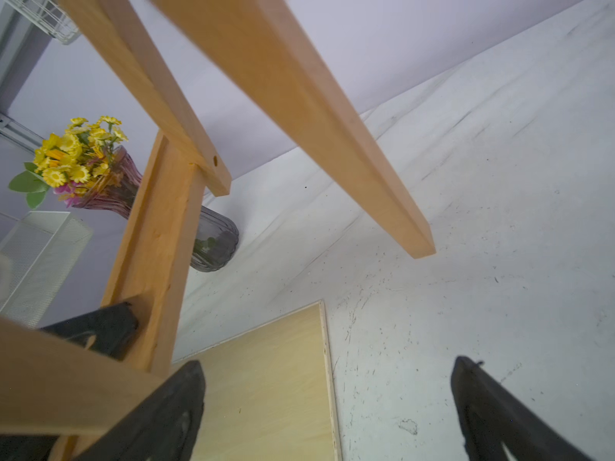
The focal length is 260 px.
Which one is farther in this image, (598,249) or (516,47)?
(516,47)

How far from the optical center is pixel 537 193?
0.767ft

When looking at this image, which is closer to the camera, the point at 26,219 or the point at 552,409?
the point at 552,409

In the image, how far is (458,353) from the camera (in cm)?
21.5

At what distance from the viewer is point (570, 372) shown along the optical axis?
17.1 cm

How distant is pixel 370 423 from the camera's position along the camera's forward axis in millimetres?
231

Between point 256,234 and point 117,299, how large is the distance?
1.053ft

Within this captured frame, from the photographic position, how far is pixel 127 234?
0.543 ft

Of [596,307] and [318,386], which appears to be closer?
[596,307]

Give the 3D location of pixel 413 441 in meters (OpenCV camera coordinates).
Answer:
(0.087, 0.159, 0.206)

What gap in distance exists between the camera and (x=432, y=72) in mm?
414

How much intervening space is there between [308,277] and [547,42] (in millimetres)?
414

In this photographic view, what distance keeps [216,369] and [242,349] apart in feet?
0.159

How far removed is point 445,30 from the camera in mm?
368

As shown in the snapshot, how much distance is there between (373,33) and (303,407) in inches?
18.81

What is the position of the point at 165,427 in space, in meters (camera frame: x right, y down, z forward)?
(-0.041, 0.053, 0.078)

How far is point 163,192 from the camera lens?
175 millimetres

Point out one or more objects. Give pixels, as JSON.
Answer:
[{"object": "easel slats", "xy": [310, 104]}]
